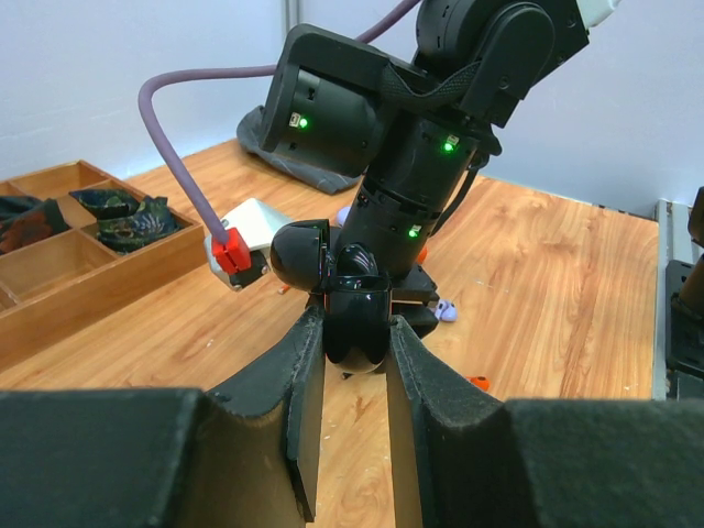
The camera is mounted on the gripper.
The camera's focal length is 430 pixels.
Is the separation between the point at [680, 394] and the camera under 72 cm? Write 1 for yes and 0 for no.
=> 1
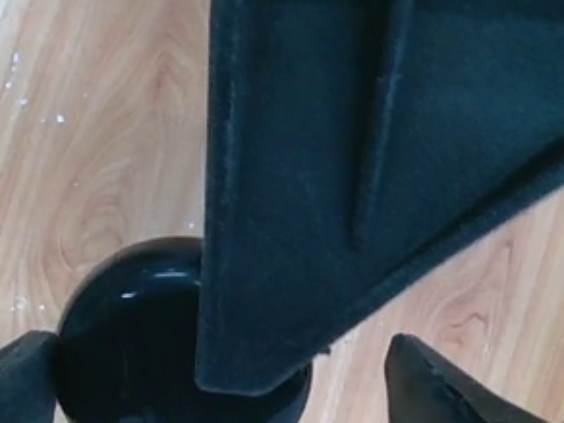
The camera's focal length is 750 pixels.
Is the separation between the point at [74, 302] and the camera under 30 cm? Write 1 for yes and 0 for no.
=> 1
